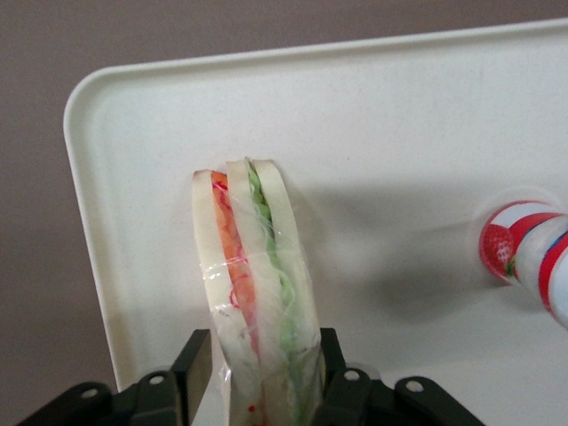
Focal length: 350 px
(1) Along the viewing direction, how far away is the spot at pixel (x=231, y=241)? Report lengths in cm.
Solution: Around 14.4 centimetres.
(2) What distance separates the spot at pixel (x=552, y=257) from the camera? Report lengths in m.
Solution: Around 0.148 metres.
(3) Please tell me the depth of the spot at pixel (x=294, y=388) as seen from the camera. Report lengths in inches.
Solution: Around 5.1 inches.
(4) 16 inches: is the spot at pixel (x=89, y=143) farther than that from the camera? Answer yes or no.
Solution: No.
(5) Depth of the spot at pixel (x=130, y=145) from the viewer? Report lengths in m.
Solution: Around 0.196 metres.
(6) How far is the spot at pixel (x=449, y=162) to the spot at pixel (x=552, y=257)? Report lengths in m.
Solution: Around 0.068 metres.
